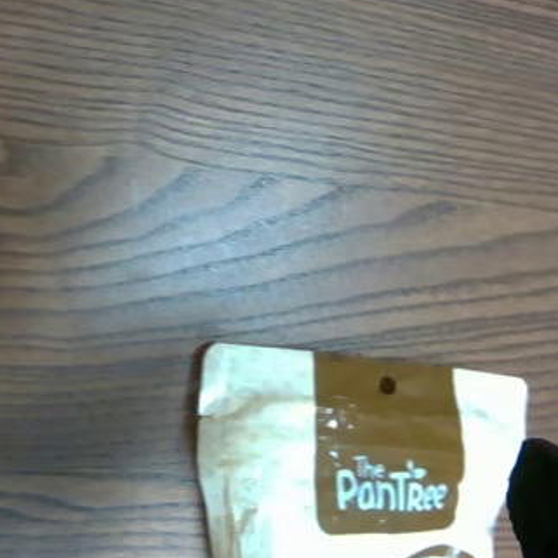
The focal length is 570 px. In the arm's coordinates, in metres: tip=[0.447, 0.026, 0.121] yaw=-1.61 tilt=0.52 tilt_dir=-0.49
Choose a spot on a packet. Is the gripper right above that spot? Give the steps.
Packet: at (357, 447)
Spot straight below the gripper: (153, 352)
Gap right in the image ~ 0.074 m
Gap up in the image ~ -0.035 m
Image right, in the arm's axes = (cos(yaw), sin(yaw)) = (cos(-1.61), sin(-1.61)) = (-0.039, -0.999)
Image up, in the arm's axes = (-sin(yaw), cos(yaw)) = (0.999, -0.039)
Move = gap right * image right + gap up * image up = 0.074 * (-0.039, -0.999) + (-0.035) * (0.999, -0.039) = (-0.038, -0.073) m
New position = tip + move = (0.447, 0.026) + (-0.038, -0.073) = (0.409, -0.047) m
Distance to move = sqrt((-0.038)**2 + (-0.073)**2) = 0.082 m
Lined up (within 0.02 m)? 0.082 >= 0.02, so no
